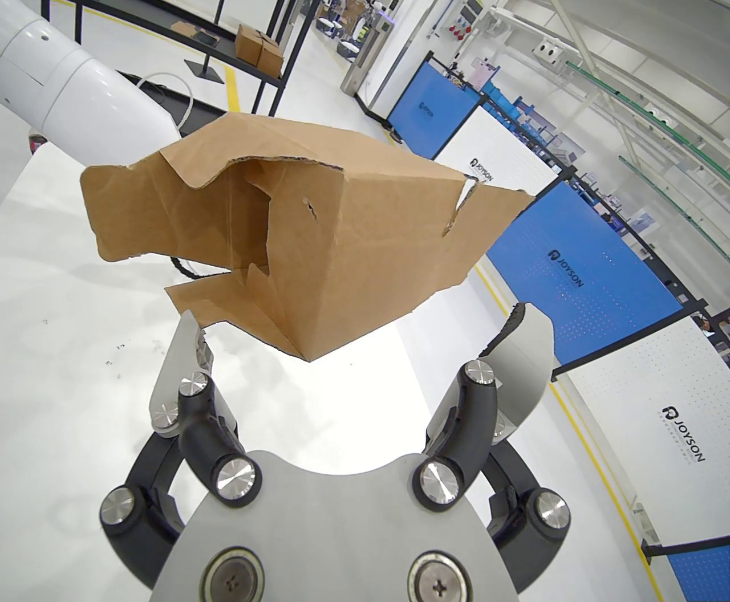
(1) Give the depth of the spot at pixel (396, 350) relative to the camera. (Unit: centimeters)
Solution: 50.4 centimeters
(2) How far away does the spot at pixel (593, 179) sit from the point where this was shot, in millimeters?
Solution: 3449 millimeters
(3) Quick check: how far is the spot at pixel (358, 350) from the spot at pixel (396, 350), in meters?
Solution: 0.084 meters
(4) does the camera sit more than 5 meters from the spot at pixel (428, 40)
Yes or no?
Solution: no
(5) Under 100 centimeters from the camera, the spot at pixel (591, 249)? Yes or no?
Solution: no
